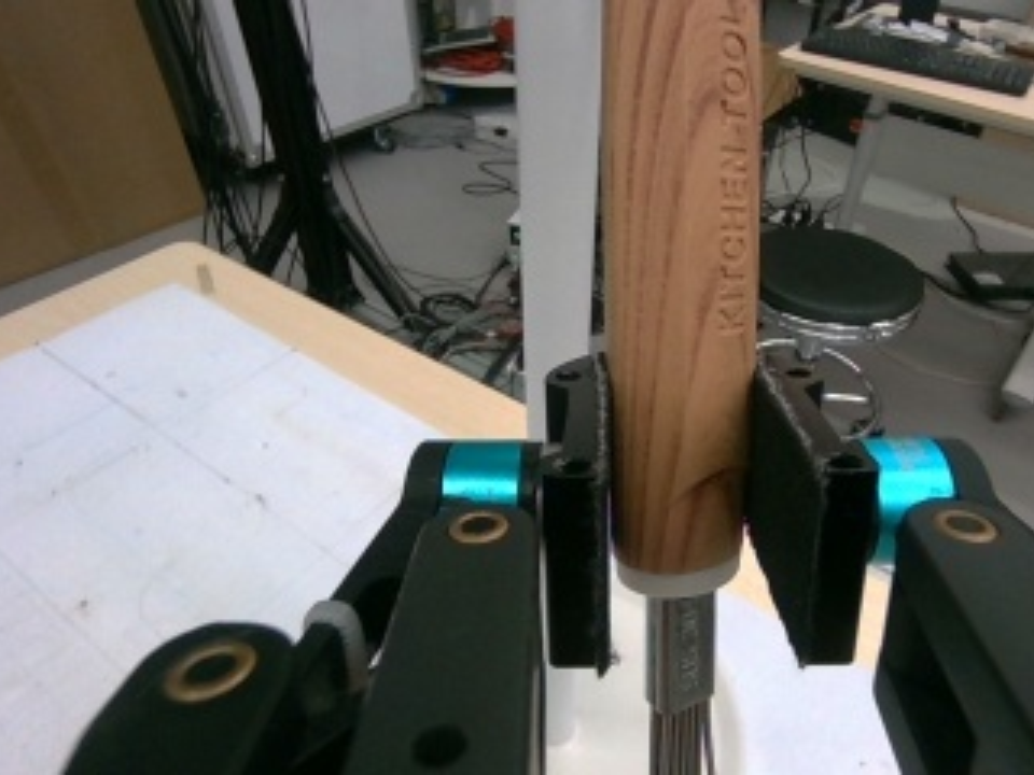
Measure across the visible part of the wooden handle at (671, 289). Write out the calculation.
Real size ≈ 2.0 cm
Edge pixels: (609, 289), (754, 289)
Size in pixels = 754 − 609 = 145 px
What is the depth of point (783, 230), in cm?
131.9
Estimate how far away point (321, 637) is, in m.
0.063
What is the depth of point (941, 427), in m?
1.551
